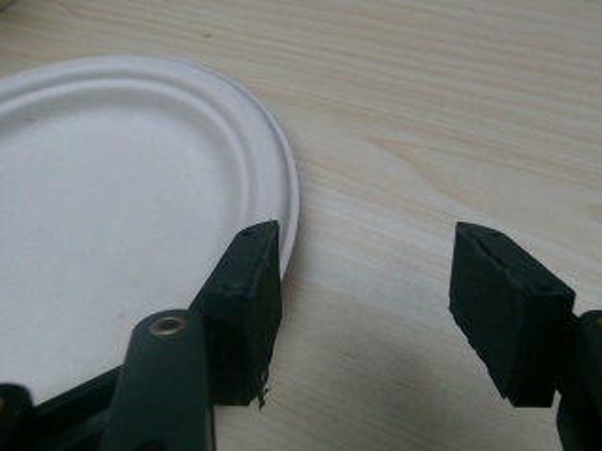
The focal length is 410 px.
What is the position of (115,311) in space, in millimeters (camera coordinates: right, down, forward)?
(-60, 28, 138)

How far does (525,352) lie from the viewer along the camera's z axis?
68 millimetres

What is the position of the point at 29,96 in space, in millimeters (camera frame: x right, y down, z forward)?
(-118, -56, 185)

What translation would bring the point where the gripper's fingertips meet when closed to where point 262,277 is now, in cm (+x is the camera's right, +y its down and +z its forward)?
(-2.4, 0.4, -3.2)

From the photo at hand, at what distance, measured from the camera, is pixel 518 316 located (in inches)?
2.67

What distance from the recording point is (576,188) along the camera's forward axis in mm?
147

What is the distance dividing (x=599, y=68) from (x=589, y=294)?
0.394 ft

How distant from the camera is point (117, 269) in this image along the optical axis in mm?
146

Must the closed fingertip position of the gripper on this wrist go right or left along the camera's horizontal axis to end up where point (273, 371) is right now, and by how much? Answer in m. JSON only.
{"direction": "left", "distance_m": 0.025}

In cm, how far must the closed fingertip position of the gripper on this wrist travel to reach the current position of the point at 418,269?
3.5

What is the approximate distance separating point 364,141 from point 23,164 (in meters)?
0.14

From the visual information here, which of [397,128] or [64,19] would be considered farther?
[64,19]

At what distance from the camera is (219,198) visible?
15.7 centimetres

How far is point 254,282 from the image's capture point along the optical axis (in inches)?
2.96

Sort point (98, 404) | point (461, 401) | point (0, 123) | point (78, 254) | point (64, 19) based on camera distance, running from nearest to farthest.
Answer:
point (98, 404) → point (461, 401) → point (78, 254) → point (0, 123) → point (64, 19)

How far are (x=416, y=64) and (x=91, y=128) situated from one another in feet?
0.49

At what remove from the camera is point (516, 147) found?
0.16 m

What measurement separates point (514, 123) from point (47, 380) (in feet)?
0.63

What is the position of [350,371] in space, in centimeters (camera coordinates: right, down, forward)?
(1.5, 4.3, 12.1)

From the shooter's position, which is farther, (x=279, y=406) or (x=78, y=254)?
(x=78, y=254)

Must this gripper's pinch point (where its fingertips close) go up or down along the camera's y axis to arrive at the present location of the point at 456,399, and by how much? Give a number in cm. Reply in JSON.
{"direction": "down", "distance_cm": 4.3}

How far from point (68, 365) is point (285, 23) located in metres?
0.19

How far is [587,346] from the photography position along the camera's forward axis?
6.0cm

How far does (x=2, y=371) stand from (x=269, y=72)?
156 millimetres

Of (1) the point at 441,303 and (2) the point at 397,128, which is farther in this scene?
(2) the point at 397,128

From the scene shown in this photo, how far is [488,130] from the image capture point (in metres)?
0.17

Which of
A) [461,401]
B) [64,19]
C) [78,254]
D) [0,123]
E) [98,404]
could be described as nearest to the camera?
[98,404]
